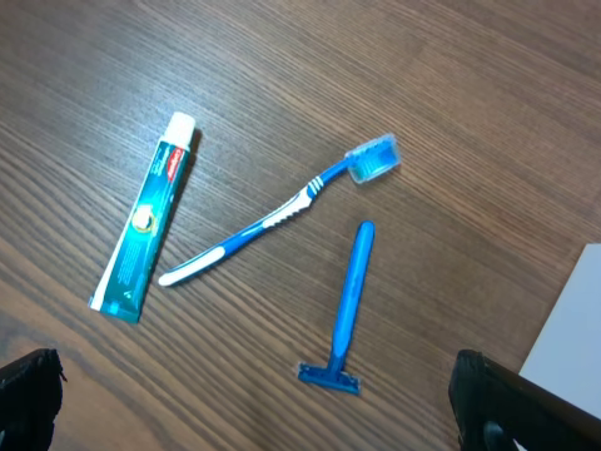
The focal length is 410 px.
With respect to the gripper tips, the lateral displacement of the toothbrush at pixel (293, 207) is 2.4 centimetres right.
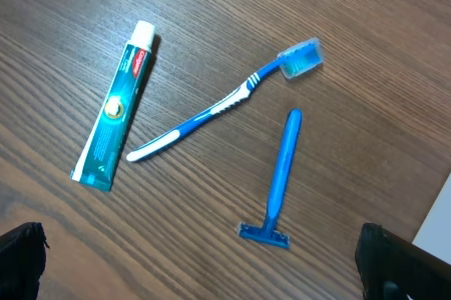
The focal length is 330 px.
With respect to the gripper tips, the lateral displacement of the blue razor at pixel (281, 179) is 6.3 centimetres right.
